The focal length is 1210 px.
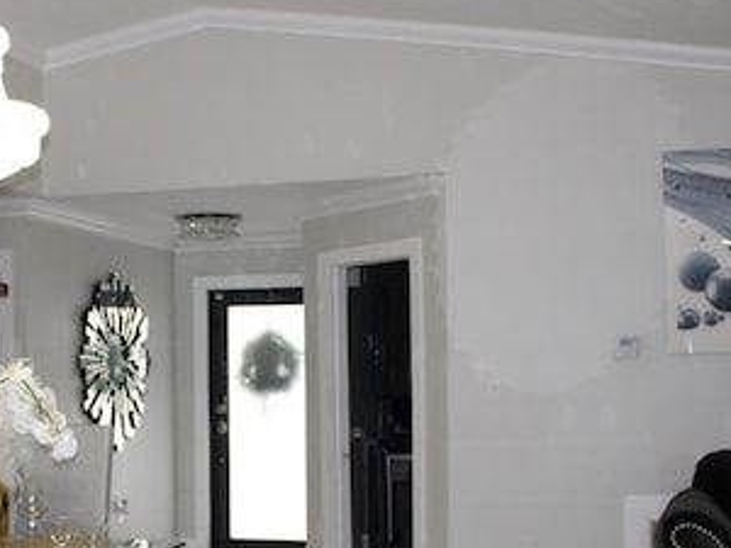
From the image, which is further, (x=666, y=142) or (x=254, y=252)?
(x=254, y=252)

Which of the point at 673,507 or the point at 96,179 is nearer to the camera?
the point at 673,507

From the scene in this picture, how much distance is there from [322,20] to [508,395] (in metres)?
2.10

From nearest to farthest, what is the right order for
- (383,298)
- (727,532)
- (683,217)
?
(727,532), (683,217), (383,298)

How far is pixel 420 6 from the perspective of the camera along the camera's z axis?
5.81 m

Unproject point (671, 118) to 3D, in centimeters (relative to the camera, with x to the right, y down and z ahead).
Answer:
(145, -74, 606)

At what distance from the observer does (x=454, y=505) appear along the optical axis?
607 centimetres

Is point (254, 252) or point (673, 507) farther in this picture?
point (254, 252)

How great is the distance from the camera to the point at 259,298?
8.75 meters

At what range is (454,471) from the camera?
609 centimetres

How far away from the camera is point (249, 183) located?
20.9 ft

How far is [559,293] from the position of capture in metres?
6.08

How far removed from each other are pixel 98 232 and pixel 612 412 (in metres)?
3.50

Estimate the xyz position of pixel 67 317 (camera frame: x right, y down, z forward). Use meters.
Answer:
(-1.84, 0.27, 7.31)

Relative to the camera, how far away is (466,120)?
619 centimetres

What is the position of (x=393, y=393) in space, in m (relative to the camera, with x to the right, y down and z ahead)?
(0.17, 0.75, 7.64)

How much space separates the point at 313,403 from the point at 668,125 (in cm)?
244

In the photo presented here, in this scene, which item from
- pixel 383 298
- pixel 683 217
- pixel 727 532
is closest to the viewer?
pixel 727 532

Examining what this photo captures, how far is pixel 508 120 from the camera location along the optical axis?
243 inches

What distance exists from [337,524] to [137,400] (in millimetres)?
1912

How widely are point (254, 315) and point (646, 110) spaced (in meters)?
3.61

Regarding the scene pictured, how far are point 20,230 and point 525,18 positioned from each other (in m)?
3.03

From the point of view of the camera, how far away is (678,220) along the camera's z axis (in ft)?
19.7
